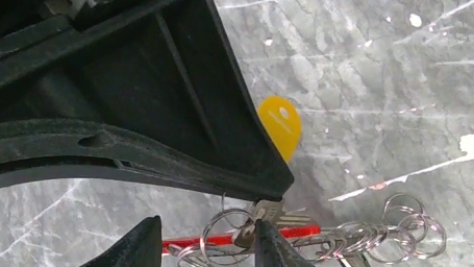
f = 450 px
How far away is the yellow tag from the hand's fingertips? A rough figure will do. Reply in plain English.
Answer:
The gap from the gripper tips to the yellow tag is around 6 centimetres.
